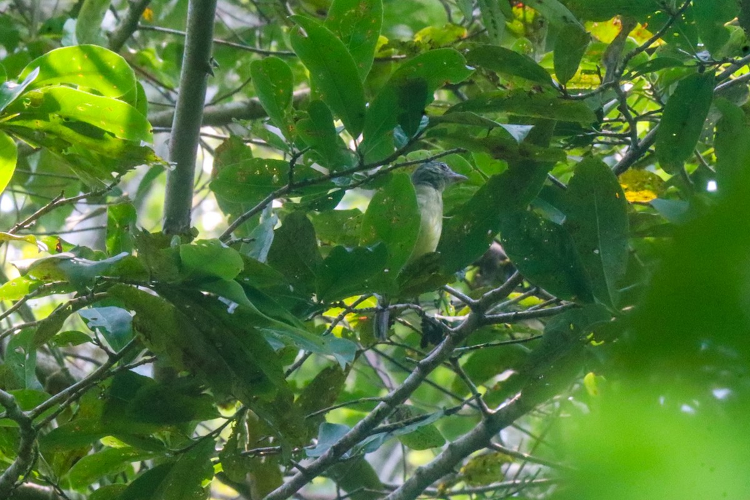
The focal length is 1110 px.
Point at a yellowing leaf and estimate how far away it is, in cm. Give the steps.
Pixel: (484, 469)
Edge pixels: (462, 478), (511, 458)
Apparent span = √((511 - 462)² + (478 - 458)²) = 53 px
Actual span ≈ 4.9 cm
Depth = focal length · actual span / apparent span = 1110 · 4.9 / 53 = 102.6 cm
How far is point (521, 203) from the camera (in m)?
0.785
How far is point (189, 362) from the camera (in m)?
0.728
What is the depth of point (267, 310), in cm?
71.7
